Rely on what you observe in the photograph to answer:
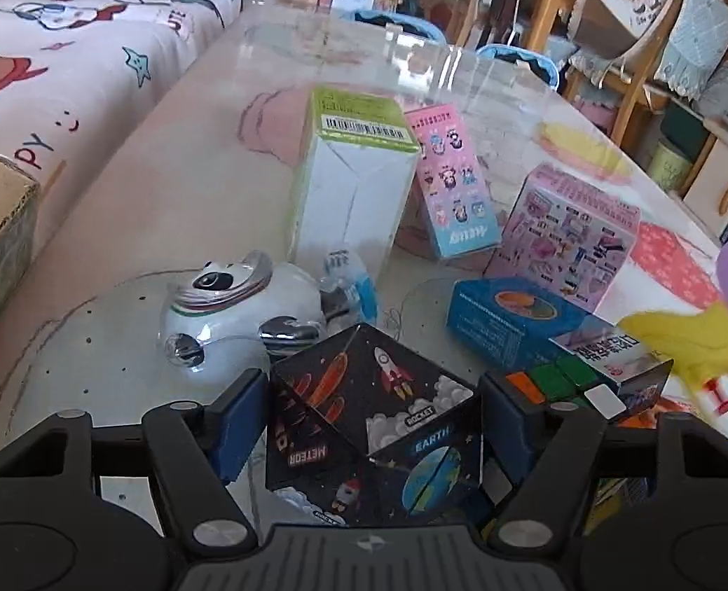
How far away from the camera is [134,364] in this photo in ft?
0.646

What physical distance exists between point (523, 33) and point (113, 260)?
2.045 m

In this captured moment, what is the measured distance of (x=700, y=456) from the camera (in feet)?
0.247

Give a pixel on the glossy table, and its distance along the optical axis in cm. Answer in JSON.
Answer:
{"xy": [181, 176], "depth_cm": 31.7}

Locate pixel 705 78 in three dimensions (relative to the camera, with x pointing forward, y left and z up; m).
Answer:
(1.467, -1.236, 0.761)

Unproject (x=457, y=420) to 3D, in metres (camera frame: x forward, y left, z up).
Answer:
(0.118, -0.022, -0.029)

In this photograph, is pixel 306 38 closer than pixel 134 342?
No

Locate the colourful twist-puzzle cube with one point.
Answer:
[553,379]

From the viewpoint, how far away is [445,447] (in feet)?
0.385

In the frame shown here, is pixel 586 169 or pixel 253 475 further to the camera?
pixel 586 169

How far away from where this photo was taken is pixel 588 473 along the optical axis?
74 millimetres

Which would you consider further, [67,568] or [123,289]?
[123,289]

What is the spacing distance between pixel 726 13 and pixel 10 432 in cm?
208.0

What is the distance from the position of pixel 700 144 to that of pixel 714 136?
88 millimetres

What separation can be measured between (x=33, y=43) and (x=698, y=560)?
3.266 feet

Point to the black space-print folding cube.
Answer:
[371,428]

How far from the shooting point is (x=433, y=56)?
2.522 feet

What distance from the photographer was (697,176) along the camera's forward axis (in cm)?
140.8

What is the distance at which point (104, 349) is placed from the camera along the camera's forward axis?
19.8 centimetres

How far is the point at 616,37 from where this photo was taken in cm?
157.5
